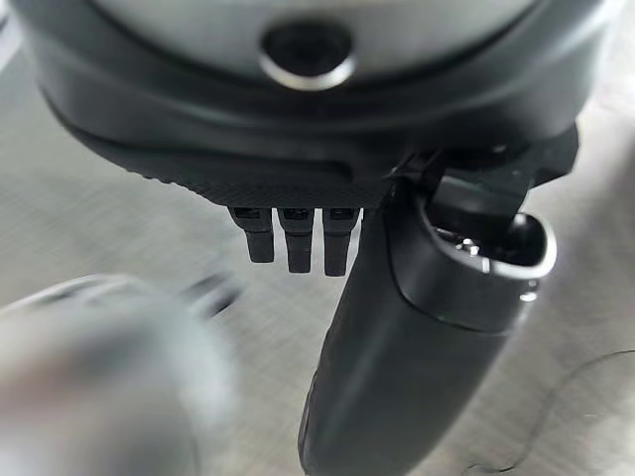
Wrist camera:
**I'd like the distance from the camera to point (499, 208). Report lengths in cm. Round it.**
6 cm

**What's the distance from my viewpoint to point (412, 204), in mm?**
63 mm

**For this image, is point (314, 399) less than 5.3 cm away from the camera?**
no

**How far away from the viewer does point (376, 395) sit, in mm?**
80 mm

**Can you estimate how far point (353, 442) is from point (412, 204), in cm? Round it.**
7 cm

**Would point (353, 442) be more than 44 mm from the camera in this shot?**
yes

